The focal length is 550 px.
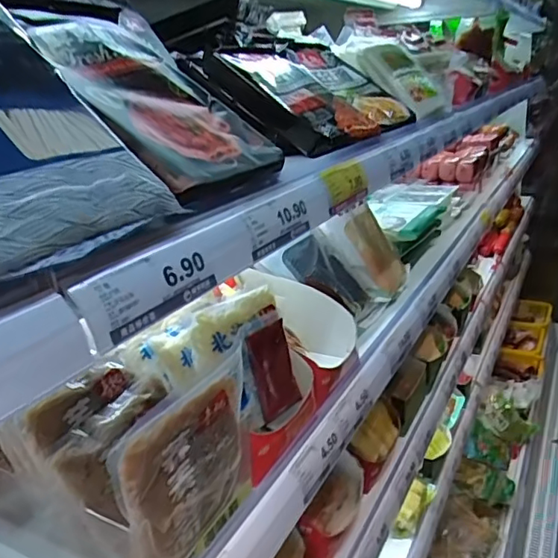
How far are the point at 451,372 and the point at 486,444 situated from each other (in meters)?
0.590

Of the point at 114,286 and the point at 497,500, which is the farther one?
the point at 497,500

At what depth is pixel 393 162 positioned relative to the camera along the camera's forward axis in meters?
0.642

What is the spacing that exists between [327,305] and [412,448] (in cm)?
36.7

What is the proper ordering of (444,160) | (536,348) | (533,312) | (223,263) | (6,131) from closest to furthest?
1. (6,131)
2. (223,263)
3. (444,160)
4. (536,348)
5. (533,312)

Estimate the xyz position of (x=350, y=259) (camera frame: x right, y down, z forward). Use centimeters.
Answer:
(10.5, -2.9, 80.1)

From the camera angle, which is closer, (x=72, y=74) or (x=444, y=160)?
(x=72, y=74)

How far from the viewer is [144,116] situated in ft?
1.242

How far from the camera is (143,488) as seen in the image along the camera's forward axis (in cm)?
32.9

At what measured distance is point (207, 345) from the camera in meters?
0.475

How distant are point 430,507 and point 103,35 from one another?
1.030 metres

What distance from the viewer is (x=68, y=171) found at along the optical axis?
0.881 ft

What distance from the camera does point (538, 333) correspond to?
2221 mm

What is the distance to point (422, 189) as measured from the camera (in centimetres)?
115.8

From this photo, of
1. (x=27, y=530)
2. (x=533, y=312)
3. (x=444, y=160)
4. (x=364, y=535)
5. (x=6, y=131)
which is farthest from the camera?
(x=533, y=312)

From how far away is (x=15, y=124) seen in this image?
0.879 ft

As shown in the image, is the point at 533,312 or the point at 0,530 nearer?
the point at 0,530

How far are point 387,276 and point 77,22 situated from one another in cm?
54.2

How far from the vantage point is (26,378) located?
0.774ft

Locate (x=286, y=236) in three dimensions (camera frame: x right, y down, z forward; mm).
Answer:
(6, -33, 422)

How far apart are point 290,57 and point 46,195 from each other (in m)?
0.525

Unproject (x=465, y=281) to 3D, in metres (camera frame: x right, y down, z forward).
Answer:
(0.455, 0.006, 1.336)

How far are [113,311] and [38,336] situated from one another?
4.2cm
